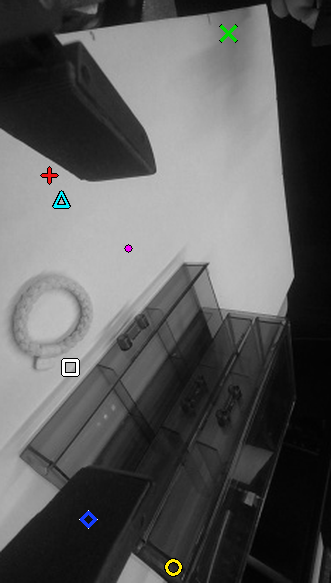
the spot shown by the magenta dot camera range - 26.0 centimeters
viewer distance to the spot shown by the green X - 37.0 centimeters
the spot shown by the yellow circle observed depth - 17.8 centimeters
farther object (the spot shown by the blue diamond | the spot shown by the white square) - the spot shown by the white square
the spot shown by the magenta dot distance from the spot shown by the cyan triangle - 7.4 centimeters
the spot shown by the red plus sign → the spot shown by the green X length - 33.6 centimeters
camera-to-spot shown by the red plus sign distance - 19.3 centimeters
